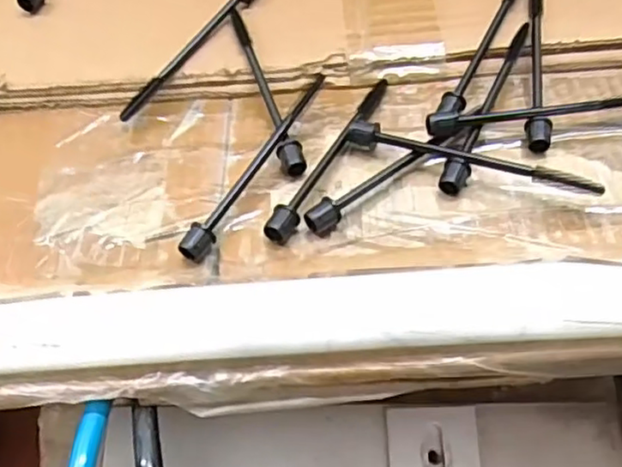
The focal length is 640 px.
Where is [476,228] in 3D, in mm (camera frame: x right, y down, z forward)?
(63, -2, 238)

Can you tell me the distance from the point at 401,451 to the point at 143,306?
0.12 metres

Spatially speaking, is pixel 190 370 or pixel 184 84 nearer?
pixel 190 370

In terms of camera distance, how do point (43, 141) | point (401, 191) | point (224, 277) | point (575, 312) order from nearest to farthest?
point (575, 312) → point (224, 277) → point (401, 191) → point (43, 141)

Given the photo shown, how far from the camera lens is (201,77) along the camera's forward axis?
11.59 inches

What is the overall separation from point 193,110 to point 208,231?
3.11 inches

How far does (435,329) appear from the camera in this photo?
0.663 ft

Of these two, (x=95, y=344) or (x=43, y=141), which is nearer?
(x=95, y=344)

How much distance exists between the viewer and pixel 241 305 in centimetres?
21.2

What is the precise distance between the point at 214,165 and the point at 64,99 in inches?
3.35

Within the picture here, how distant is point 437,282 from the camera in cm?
21.0

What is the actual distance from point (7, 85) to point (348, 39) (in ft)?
0.53

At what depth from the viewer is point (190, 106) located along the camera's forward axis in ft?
0.96

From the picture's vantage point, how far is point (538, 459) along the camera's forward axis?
0.27 metres

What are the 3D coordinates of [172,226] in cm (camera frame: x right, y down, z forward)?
(-5.4, -0.3, 25.1)

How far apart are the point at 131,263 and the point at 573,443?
7.83 inches

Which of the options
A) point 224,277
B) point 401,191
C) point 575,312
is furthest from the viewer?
point 401,191

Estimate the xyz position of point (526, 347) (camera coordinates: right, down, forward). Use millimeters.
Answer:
(70, 37, 205)

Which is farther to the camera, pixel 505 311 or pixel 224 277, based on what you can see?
pixel 224 277

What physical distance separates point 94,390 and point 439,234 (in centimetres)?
13.2

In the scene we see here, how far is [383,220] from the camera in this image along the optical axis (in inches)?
9.68

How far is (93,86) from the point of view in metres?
0.30

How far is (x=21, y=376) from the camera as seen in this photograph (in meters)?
0.21
